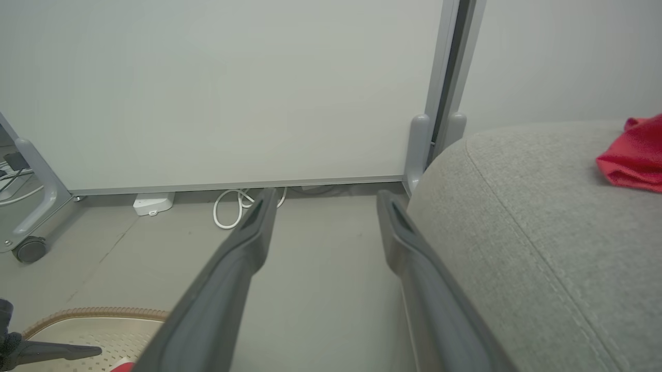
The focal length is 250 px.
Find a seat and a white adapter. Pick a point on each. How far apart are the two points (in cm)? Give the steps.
Seat: pixel (517, 206), depth ≈ 18.2 cm
White adapter: pixel (152, 203), depth ≈ 69.4 cm
Gap in the image plane ≈ 62.9 cm
Depth gap = 69.4 - 18.2 = 51.2 cm
Straight-line distance = √(gap in the image plane² + depth gap²) = √(62.9² + 51.2²) = 81.1 cm
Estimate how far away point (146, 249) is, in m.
0.599
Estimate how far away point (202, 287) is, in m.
0.065
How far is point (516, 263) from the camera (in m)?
0.159
